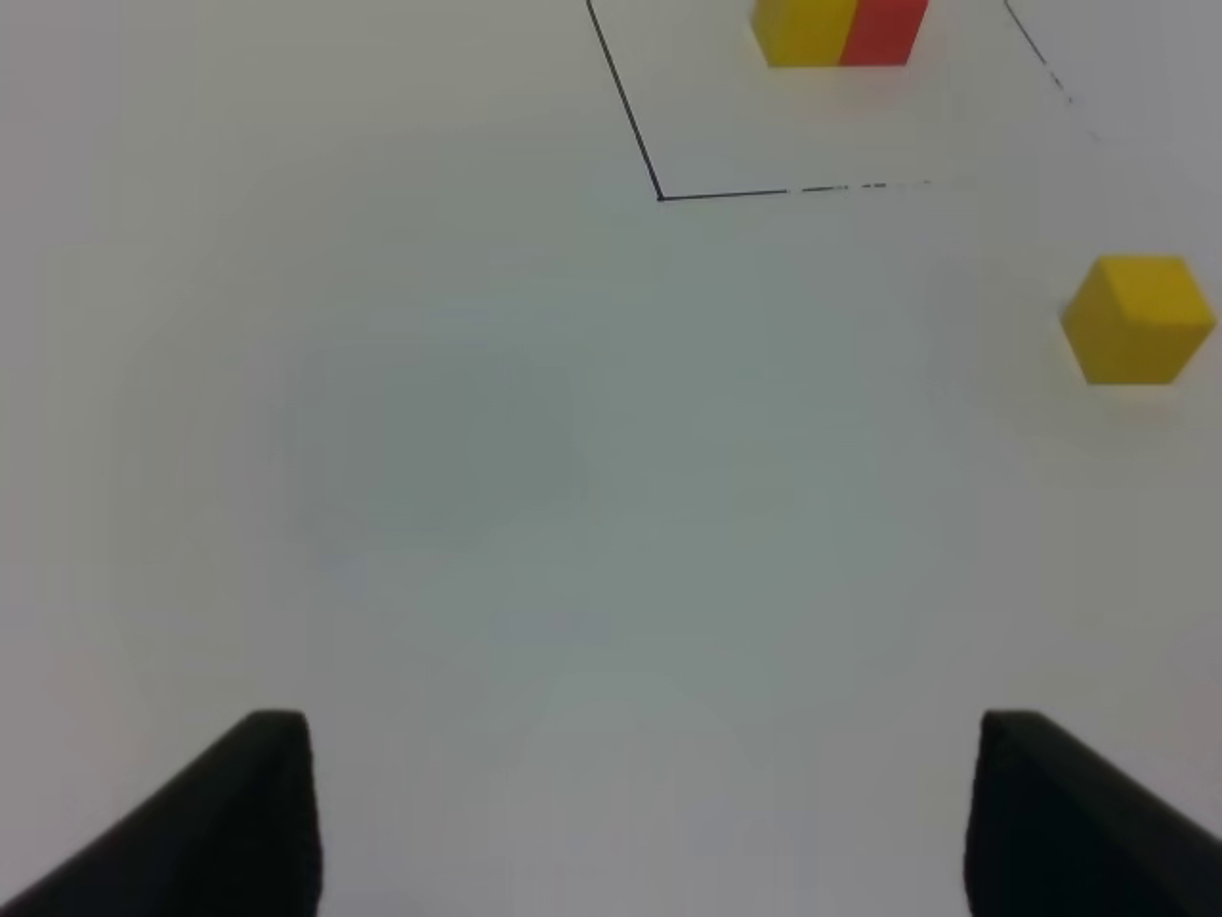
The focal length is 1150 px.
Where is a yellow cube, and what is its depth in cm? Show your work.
Pixel: (1138, 316)
Endpoints: (1137, 256), (1137, 383)
Span in pixels = 383 - 256 = 127 px
Real span ≈ 5.0 cm
Distance = focal length · real span / span in pixels = 1150 · 5.0 / 127 = 45.3 cm
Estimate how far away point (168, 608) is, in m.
0.360
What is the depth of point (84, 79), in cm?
51.5
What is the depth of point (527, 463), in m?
0.412
